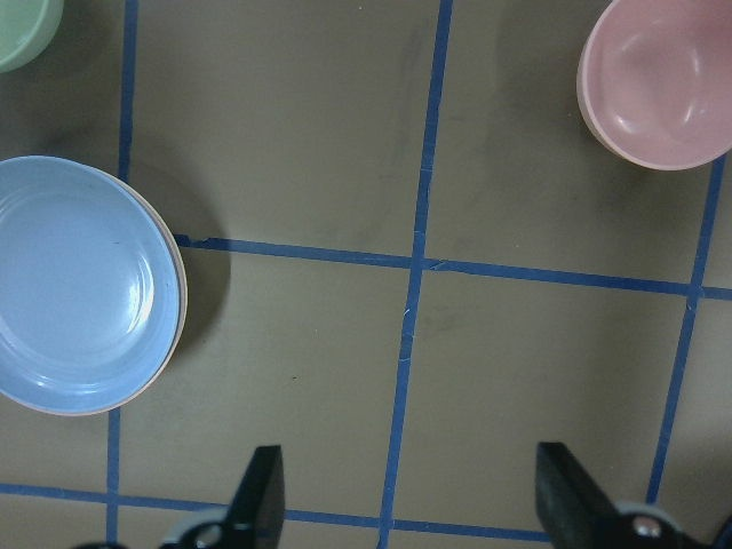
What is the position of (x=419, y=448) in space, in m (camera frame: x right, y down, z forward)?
(0.044, 0.152, 0.465)

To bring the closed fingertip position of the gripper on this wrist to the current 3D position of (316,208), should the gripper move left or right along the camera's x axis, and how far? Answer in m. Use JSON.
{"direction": "left", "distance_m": 0.054}

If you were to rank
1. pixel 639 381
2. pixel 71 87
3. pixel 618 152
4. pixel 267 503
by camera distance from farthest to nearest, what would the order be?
pixel 639 381 > pixel 71 87 > pixel 618 152 > pixel 267 503

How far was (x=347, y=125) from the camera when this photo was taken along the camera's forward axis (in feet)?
1.394

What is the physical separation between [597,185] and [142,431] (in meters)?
0.438

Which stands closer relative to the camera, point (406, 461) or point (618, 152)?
point (618, 152)

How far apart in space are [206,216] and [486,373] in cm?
26.9

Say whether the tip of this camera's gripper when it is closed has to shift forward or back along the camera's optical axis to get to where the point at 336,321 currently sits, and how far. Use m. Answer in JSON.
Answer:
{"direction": "forward", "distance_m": 0.289}

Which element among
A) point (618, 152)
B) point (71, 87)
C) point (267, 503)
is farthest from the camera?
point (71, 87)

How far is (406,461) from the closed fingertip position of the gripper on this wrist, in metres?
0.326

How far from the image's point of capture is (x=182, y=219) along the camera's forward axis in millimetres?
435

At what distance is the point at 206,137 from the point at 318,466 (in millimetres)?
294

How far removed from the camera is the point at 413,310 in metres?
0.447

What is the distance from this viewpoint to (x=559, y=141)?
0.428 m

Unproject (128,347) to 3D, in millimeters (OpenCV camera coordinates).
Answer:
(-198, 60, 440)

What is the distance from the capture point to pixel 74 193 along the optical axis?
0.413m

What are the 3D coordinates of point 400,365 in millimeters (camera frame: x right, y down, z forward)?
(28, 78, 454)

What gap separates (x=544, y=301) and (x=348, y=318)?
0.166 meters

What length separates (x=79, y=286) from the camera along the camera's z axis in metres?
0.435

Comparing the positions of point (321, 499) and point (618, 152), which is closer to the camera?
point (618, 152)

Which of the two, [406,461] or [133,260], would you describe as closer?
[133,260]

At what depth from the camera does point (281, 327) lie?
45.0cm

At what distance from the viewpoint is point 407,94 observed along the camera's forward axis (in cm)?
42.1

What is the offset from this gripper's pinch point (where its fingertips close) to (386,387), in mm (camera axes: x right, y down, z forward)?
(3, 39, 297)

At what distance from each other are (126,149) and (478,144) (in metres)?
0.283

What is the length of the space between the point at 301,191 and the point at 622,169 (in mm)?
261

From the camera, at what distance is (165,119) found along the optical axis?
16.66 inches
